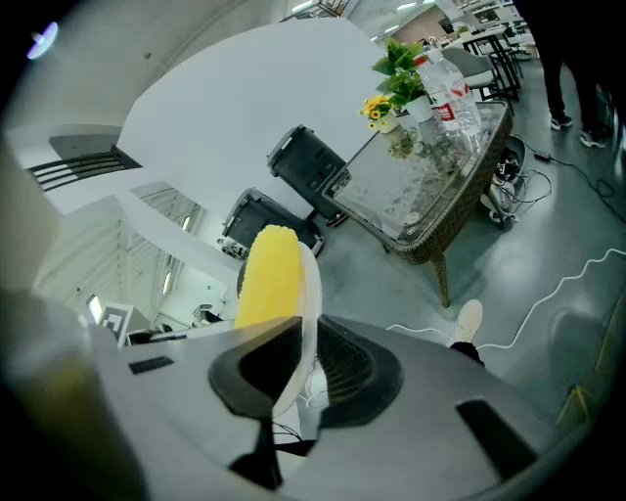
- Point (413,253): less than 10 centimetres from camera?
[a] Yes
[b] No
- b
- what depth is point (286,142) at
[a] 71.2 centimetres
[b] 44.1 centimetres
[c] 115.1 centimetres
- c
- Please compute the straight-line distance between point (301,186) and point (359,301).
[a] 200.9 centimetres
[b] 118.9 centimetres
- b
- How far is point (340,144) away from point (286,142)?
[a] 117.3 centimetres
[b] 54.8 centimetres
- a
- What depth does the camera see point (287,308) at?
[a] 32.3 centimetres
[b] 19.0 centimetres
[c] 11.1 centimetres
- c
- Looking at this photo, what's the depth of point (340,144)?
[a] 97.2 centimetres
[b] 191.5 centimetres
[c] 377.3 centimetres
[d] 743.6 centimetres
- b
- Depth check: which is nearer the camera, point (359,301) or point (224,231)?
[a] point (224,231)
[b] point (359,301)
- b
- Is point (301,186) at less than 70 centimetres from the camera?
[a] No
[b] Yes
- a
